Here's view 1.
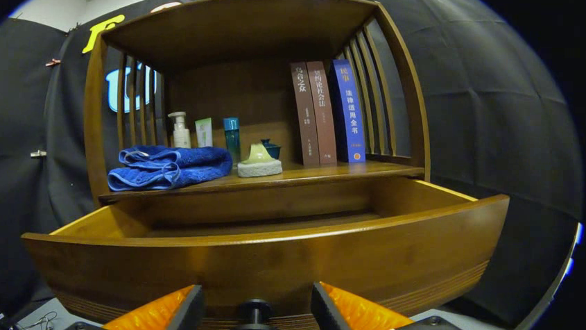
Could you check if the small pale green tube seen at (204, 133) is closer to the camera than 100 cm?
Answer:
Yes
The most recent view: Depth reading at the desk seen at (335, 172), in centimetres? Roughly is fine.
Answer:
33 cm
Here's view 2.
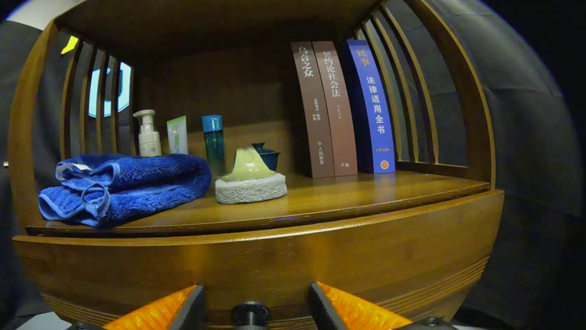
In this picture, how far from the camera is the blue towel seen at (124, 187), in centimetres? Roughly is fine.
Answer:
17 cm
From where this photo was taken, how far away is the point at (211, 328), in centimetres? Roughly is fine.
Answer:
11 cm
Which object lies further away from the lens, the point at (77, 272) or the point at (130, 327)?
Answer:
The point at (77, 272)
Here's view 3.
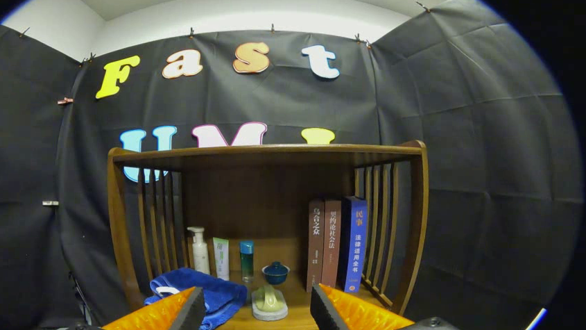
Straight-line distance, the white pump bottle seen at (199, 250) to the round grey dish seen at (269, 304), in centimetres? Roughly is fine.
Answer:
28 cm
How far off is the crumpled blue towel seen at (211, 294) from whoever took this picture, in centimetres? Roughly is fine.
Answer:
36 cm
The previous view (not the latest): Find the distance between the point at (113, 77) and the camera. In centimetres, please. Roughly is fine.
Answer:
34 cm
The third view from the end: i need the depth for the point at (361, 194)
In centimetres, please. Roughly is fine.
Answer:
46 cm
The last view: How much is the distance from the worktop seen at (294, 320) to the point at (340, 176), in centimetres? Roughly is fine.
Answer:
49 cm
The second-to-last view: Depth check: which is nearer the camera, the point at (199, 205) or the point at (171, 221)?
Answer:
The point at (171, 221)
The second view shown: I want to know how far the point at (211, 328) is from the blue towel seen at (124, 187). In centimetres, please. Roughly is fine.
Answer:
16 cm
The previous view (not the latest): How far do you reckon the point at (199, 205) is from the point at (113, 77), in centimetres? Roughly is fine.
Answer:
42 cm
